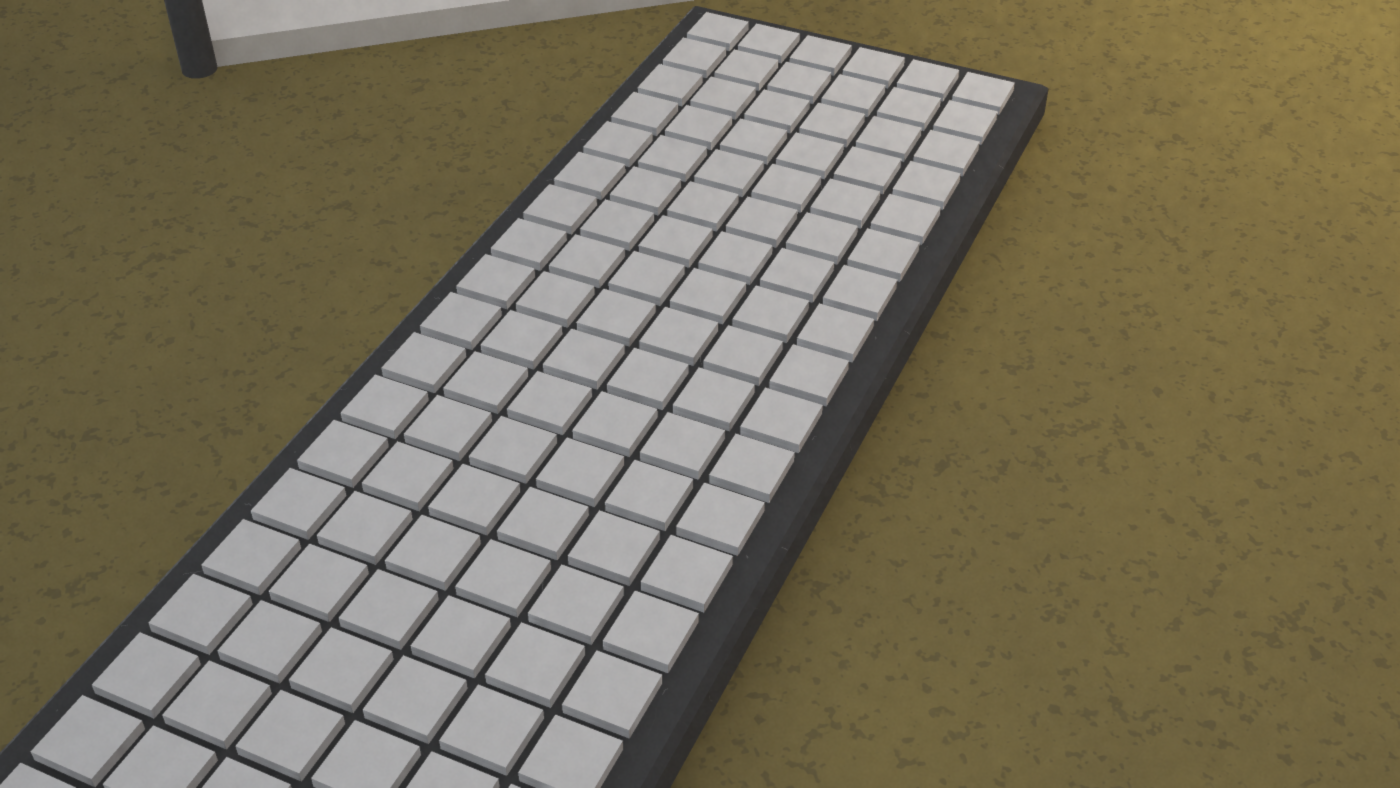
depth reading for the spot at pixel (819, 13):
60cm.
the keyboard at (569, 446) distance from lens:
41cm.
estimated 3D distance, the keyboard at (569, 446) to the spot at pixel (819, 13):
26cm.
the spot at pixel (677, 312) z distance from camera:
44cm.
